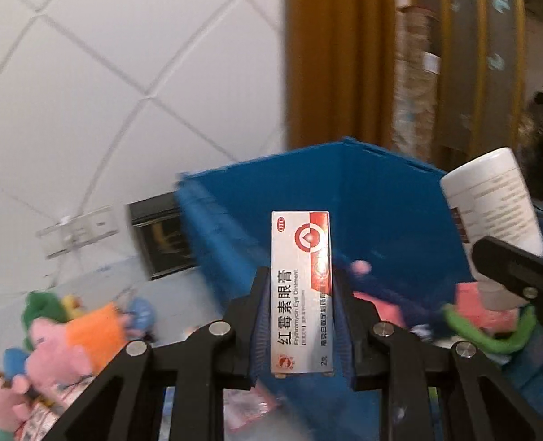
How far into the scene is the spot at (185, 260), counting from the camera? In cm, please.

69.6cm.

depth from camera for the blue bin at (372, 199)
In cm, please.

61.0cm.

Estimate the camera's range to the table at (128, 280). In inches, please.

26.7in.

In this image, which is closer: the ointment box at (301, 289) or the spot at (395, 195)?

The ointment box at (301, 289).

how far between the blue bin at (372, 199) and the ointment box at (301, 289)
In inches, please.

21.6in.

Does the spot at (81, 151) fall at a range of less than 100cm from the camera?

Yes.

